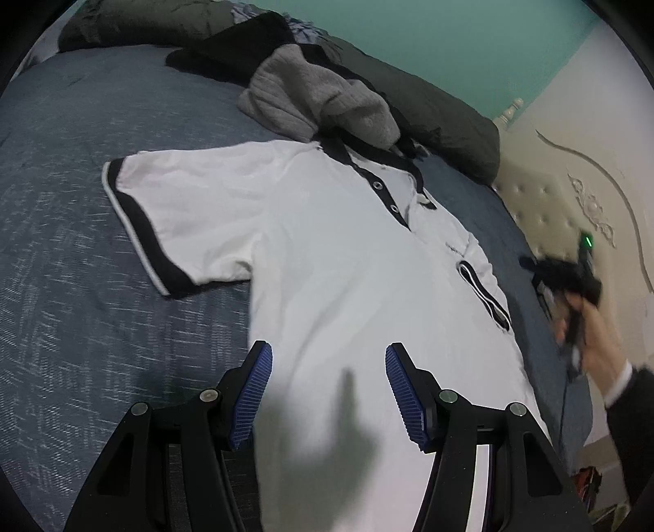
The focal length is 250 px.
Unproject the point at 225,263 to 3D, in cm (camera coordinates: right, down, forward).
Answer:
(-7.3, -0.9, 17.0)

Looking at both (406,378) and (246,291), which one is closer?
(406,378)

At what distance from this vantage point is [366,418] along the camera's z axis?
0.563 ft

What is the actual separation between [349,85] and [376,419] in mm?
472

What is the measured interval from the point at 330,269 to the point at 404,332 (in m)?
0.10

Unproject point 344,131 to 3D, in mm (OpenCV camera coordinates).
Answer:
(32, -270, 419)

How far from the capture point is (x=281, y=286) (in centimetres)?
19.0

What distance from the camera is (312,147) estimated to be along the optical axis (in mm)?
366

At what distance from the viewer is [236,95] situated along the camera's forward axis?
0.37 meters

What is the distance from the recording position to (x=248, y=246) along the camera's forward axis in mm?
191

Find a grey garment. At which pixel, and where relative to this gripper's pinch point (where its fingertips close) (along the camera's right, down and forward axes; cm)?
[318, 102], offset (-1.4, -31.5, 21.0)

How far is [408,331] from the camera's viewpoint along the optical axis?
247 millimetres

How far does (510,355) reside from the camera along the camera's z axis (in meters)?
0.35

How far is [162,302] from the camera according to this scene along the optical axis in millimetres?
144

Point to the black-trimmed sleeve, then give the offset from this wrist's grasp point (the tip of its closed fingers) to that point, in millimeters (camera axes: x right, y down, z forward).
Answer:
(142,229), offset (-126, -66, 6)

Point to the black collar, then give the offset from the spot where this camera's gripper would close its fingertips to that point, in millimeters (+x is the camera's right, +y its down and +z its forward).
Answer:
(392, 158), offset (144, -297, 377)

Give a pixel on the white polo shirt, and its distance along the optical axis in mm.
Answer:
[348,266], 248 mm

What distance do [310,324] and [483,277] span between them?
1.292ft

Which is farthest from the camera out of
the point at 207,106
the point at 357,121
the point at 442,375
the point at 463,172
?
the point at 463,172

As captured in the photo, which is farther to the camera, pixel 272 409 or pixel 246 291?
pixel 246 291

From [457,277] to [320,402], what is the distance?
32.2cm

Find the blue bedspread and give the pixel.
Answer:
(81,287)
